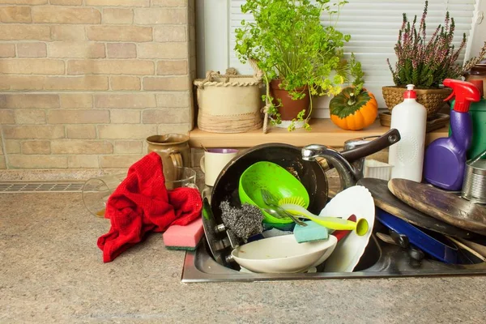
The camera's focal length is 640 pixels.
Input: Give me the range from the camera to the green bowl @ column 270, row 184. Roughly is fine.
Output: 149 cm.
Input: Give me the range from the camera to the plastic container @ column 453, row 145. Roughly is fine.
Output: 159 cm.
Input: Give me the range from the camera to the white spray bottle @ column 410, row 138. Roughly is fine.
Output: 159 cm.
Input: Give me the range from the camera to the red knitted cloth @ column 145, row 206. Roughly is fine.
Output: 138 cm.
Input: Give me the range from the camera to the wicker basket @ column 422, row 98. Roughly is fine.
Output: 164 cm.
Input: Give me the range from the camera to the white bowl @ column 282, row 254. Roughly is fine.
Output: 135 cm.
